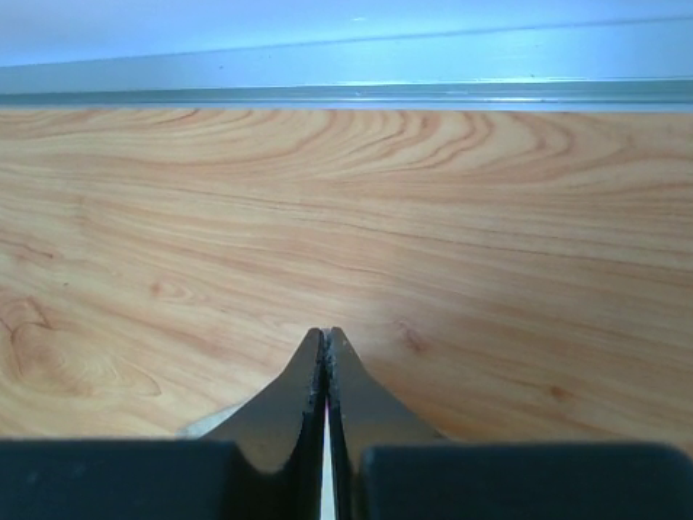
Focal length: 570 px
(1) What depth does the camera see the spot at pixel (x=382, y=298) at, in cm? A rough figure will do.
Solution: 23 centimetres
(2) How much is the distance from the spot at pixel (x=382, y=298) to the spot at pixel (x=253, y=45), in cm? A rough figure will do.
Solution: 16 centimetres
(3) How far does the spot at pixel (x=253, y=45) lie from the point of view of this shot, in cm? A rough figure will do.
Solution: 30 centimetres
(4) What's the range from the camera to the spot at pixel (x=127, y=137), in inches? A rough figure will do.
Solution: 13 inches
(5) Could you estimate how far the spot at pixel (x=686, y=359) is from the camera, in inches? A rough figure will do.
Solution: 7 inches
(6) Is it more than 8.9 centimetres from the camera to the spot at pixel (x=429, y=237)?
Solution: yes
